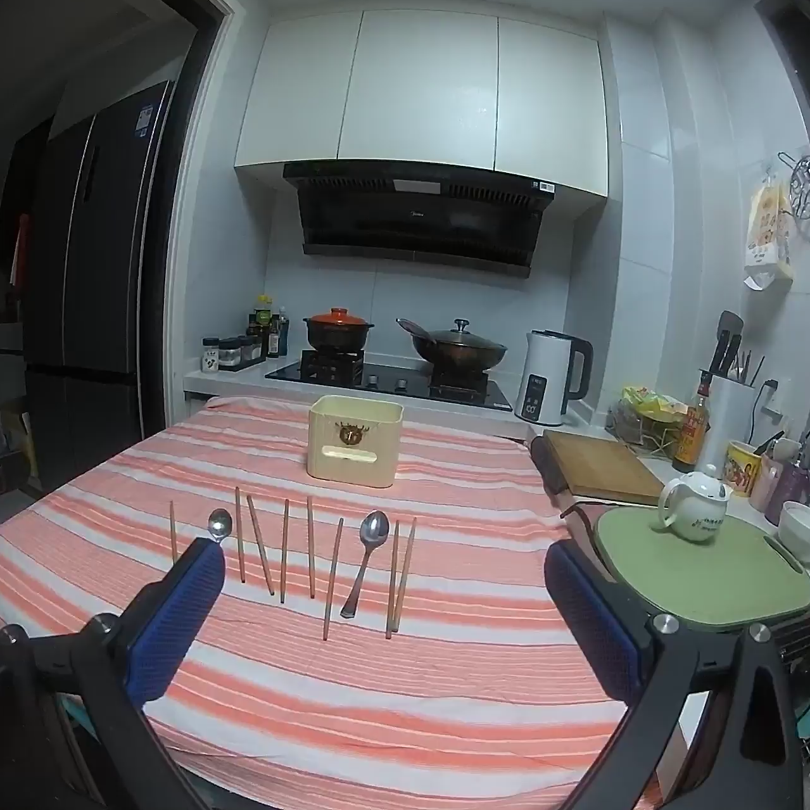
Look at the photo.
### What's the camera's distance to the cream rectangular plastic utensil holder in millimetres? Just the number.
664

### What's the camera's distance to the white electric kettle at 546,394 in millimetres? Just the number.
951

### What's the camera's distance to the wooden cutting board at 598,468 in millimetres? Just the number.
660

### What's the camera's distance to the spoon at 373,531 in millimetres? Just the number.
532

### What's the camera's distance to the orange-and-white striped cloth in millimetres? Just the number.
279

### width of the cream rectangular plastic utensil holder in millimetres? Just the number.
159

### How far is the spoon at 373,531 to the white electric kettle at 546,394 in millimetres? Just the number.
648

